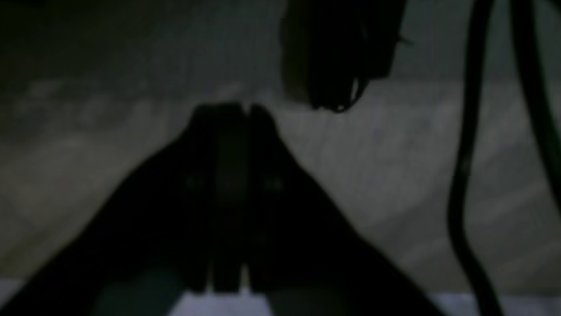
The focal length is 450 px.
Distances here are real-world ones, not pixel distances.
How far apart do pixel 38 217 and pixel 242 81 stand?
0.535 metres

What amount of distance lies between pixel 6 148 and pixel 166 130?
0.310m

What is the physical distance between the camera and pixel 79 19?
0.641 meters

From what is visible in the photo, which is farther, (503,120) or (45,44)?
(503,120)

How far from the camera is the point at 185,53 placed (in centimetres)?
68.8

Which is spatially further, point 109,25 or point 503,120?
point 503,120

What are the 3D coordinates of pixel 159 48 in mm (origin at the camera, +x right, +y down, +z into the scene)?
(-191, -170, 681)

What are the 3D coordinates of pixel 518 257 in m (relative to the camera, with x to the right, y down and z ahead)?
(0.526, 0.224, 1.076)

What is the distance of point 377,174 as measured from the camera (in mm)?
878

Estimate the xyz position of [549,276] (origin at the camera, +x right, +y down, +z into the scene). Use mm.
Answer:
(618, 277, 1123)

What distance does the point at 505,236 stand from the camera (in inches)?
40.34

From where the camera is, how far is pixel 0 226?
2.920ft

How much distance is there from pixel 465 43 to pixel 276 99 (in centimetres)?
29.7

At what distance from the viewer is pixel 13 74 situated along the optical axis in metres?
0.687

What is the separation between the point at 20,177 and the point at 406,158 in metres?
0.736

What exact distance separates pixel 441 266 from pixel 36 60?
0.943m

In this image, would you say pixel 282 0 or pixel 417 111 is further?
pixel 417 111

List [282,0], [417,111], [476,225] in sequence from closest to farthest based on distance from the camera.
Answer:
[282,0], [417,111], [476,225]

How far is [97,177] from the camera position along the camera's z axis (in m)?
0.828

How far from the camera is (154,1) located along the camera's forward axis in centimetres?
63.3

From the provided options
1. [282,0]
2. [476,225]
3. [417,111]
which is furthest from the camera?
[476,225]

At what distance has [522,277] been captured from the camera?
3.673 ft

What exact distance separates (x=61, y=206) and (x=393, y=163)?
2.175ft
